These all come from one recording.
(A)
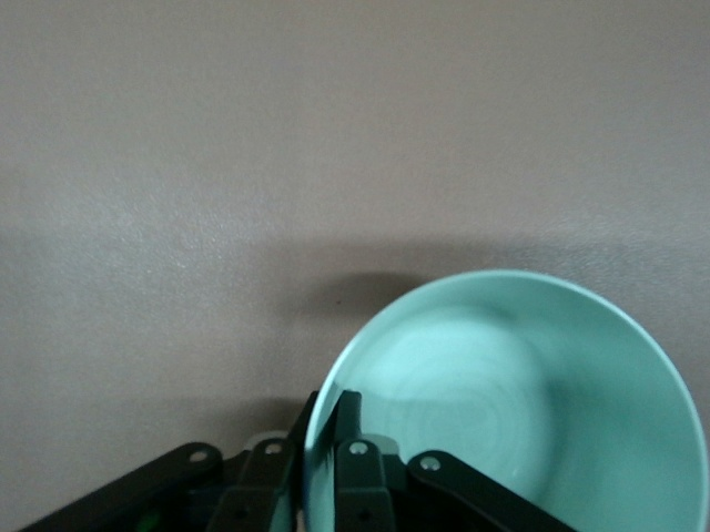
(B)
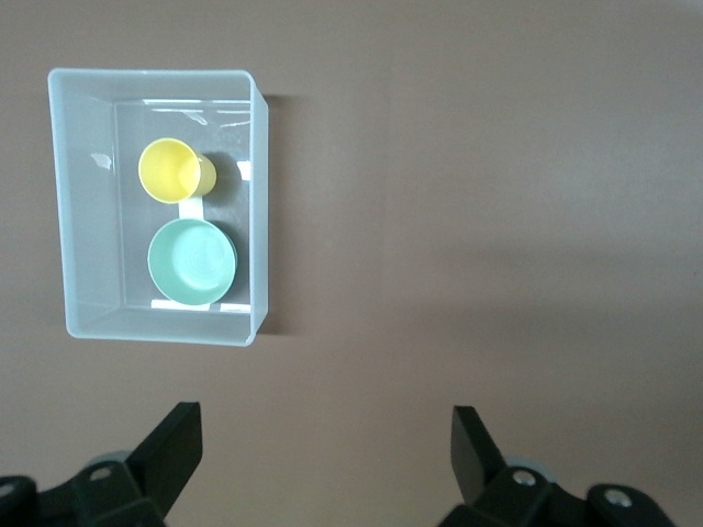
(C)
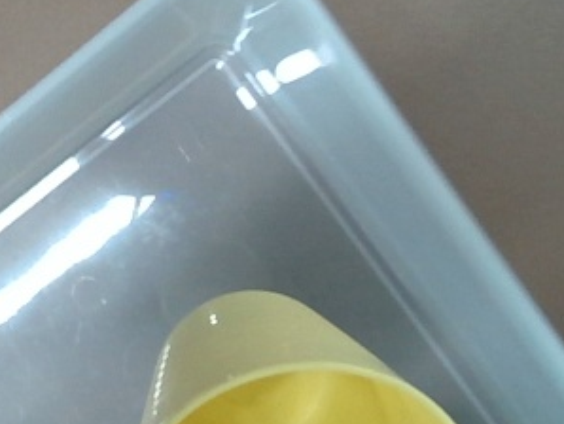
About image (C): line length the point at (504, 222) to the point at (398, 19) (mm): 95
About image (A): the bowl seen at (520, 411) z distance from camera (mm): 163
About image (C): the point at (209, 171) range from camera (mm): 305
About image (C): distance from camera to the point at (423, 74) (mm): 315
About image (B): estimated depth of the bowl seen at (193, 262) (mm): 609
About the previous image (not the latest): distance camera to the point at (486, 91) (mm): 553
